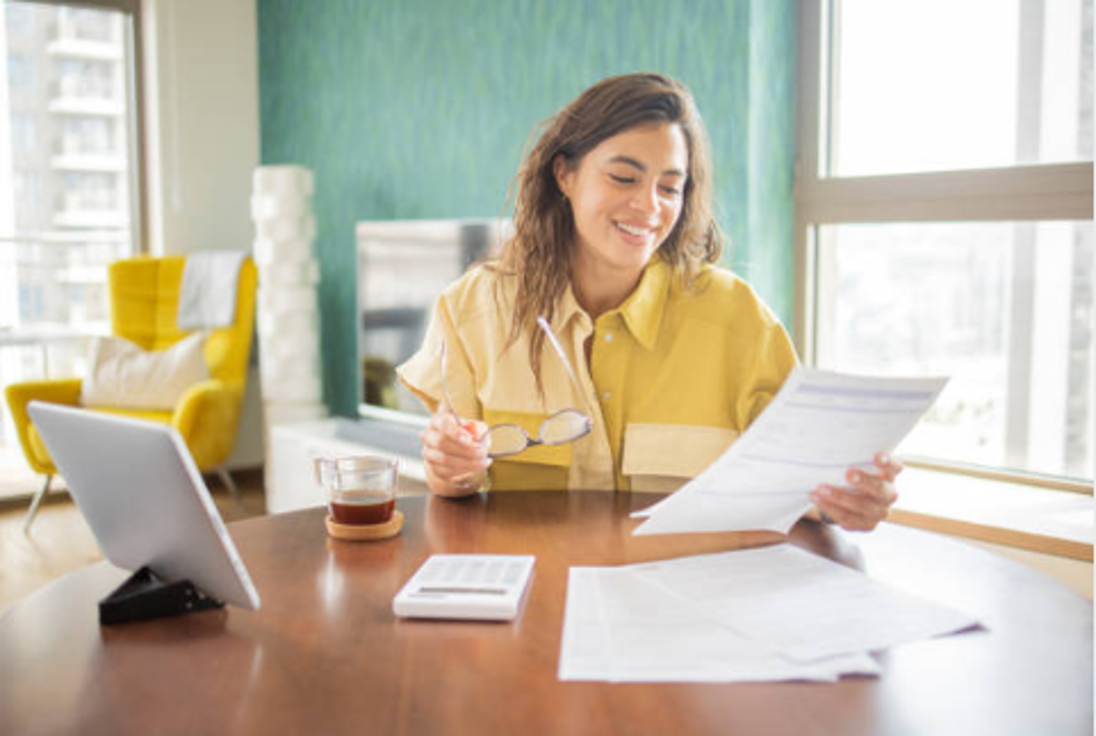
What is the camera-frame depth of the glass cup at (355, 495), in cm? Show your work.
Edges: (316, 478), (396, 478)
Real size across the line of sight ~ 10.0 cm
Apparent size = 396 - 316 = 80 px
Focal length ~ 970 px
Depth = focal length * real size / apparent size = 970 * 10.0 / 80 = 121.2 cm
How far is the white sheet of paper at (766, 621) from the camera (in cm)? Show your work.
Edges: (563, 621), (977, 621)
Real size across the line of sight ~ 38.9 cm
Apparent size = 977 - 563 = 414 px
Depth = focal length * real size / apparent size = 970 * 38.9 / 414 = 91.1 cm
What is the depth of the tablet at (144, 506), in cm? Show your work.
Edges: (28, 405), (259, 607)
Real size across the line of sight ~ 28.7 cm
Apparent size = sqrt((259 - 28)**2 + (607 - 405)**2) = 307 px
Depth = focal length * real size / apparent size = 970 * 28.7 / 307 = 90.7 cm
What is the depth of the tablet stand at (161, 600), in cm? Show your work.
Edges: (99, 621), (223, 604)
Real size across the line of sight ~ 12.1 cm
Apparent size = sqrt((223 - 99)**2 + (621 - 604)**2) = 125 px
Depth = focal length * real size / apparent size = 970 * 12.1 / 125 = 93.9 cm
